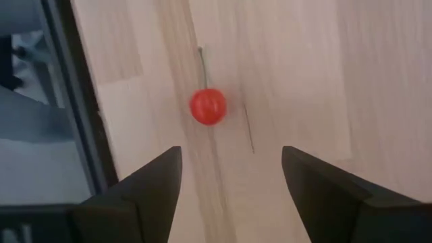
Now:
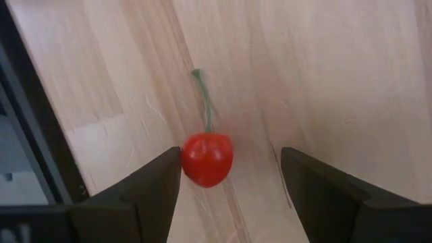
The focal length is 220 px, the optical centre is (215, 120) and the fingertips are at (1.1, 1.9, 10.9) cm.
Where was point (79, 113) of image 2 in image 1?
[109, 68]
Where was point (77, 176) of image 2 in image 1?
[100, 122]
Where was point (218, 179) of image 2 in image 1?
[215, 120]
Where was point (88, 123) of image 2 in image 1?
[115, 80]
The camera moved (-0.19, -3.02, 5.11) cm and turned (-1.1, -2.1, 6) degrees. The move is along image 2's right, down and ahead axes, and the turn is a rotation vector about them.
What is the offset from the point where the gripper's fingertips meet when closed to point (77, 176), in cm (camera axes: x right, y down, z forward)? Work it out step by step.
Match in image 1: (100, 122)
Lens distortion: small
Without the rotation = (100, 122) rotated by (1.1, 2.1, -6) degrees = (111, 129)
Disparity in y = 129 - 176 = -47 px
Pixels from centre = 129 - 120 = 9 px
Depth = (focal length · move down - pixels from centre · move ahead) / disparity = (220 · (-3.02) - 9 · 5.11) / (-47) = (-664.4 - 45.99) / (-47) = -710.39 / (-47) = 15.1 cm
Right of the camera = (x - centre x) · depth / focal length = (77 - 215) · 15.1 / 220 = -9.5 cm
Down from the camera = (y - centre y) · depth / focal length = (176 - 120) · 15.1 / 220 = 3.8 cm
Offset = (right, down, depth) - fingertips = (-9.5, 3.8, 15.1) - (1.1, 1.9, 10.9) = (-10.6, 1.9, 4.2) cm
Would the fingertips close on that exact spot? no
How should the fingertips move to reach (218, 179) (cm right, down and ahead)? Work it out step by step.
Match in image 1: (215, 120)
Lens distortion: small
Without the rotation = (215, 120) rotated by (1.1, 2.1, -6) degrees = (223, 115)
Disparity in y = 115 - 179 = -64 px
Pixels from centre = 115 - 120 = -5 px
Depth = (focal length · move down - pixels from centre · move ahead) / disparity = (220 · (-3.02) - (-5) · 5.11) / (-64) = (-664.4 - (-25.55)) / (-64) = -638.85 / (-64) = 10.0 cm
Right of the camera = (x - centre x) · depth / focal length = (218 - 215) · 10.0 / 220 = 0.1 cm
Down from the camera = (y - centre y) · depth / focal length = (179 - 120) · 10.0 / 220 = 2.7 cm
Offset = (right, down, depth) - fingertips = (0.1, 2.7, 10.0) - (1.1, 1.9, 10.9) = (-1.0, 0.8, -0.9) cm
Would the fingertips close on that exact spot? yes
